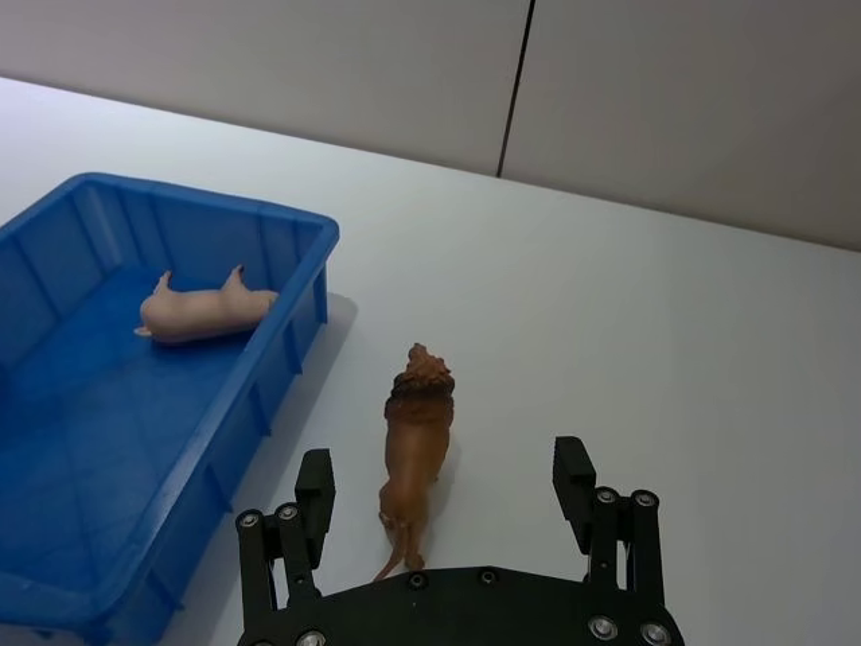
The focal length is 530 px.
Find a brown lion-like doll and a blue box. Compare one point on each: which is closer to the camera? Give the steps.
Brown lion-like doll: at (415, 451), depth: about 24.1 cm
Blue box: at (81, 459), depth: about 28.1 cm
Comparison: 24.1 < 28.1
Closer: brown lion-like doll
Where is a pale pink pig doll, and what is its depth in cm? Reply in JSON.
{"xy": [206, 314], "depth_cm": 33.0}
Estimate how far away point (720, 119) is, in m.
0.46
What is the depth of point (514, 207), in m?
0.50
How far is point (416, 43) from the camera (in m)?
0.48
